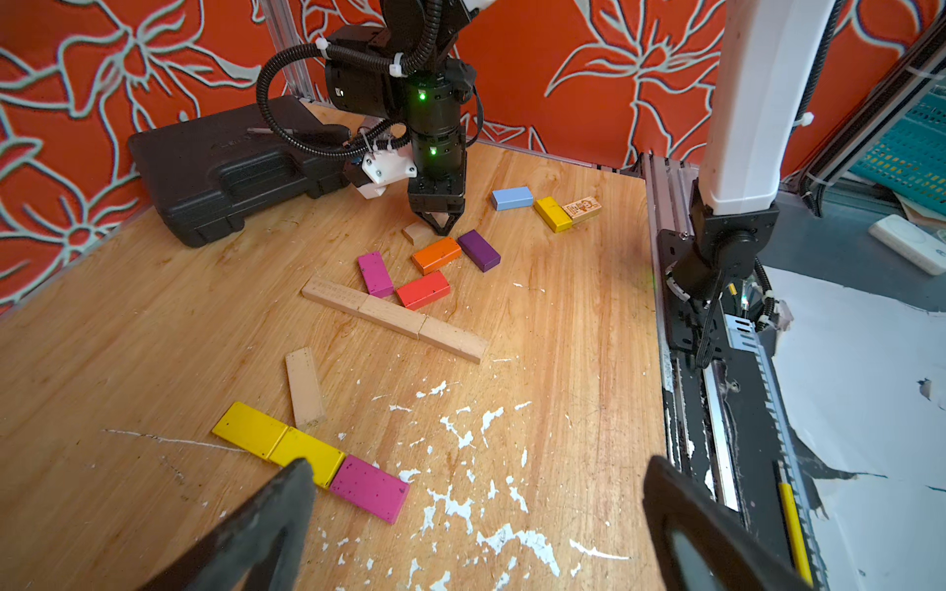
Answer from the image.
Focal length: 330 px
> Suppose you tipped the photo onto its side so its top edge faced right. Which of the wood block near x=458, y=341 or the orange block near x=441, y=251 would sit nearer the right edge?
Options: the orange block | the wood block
the orange block
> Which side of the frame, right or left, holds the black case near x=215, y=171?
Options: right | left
left
